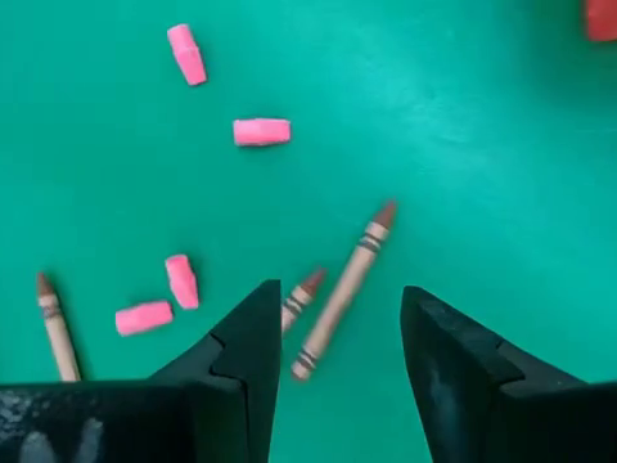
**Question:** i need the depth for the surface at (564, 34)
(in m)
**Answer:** 0.182

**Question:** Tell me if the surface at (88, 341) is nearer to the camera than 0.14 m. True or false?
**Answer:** false

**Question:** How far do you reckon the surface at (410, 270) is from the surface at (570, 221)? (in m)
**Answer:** 0.073

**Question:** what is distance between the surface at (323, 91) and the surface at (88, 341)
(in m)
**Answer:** 0.182

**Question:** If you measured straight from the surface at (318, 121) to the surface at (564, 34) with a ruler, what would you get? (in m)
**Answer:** 0.115

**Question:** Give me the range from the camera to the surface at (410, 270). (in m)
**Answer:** 0.196

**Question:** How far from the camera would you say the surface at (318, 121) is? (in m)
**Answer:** 0.202

